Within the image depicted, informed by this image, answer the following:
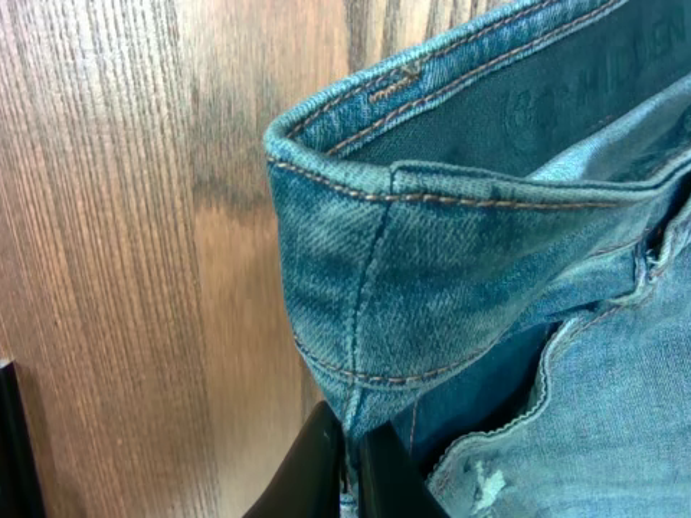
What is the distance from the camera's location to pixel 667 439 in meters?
0.193

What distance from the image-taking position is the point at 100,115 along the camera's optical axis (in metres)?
0.169

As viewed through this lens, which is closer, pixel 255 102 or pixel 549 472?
pixel 255 102

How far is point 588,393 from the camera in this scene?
0.190 metres

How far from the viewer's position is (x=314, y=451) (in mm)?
72

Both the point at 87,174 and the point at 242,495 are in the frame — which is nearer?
the point at 87,174

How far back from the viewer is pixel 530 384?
191 mm

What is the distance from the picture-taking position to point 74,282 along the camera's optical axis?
18.6cm

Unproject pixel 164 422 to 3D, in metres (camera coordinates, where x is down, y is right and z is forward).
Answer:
(0.069, -0.077, 0.199)

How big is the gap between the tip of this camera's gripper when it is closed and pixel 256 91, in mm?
119

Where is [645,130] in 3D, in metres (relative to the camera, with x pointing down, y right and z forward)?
(-0.047, 0.110, 0.169)

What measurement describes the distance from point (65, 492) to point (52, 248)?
11.4 cm

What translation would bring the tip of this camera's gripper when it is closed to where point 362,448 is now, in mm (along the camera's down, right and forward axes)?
(-4, 2, -21)

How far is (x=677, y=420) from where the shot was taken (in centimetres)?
19.1

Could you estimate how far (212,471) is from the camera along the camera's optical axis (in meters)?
0.203

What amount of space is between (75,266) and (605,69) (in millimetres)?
212

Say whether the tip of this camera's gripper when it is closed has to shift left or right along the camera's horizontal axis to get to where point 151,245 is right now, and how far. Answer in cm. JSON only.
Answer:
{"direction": "left", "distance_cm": 7.5}

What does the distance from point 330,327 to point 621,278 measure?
14.2 cm

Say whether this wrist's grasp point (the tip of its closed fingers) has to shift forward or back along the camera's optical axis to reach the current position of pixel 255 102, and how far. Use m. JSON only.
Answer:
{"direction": "forward", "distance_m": 0.069}

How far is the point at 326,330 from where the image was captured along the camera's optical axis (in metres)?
0.087

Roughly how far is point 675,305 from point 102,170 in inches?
8.96

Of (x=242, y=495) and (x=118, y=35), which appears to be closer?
(x=118, y=35)

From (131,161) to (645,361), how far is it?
0.216 meters

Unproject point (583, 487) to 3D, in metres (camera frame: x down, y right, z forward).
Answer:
(0.099, 0.103, 0.199)

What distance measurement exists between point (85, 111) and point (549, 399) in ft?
0.688
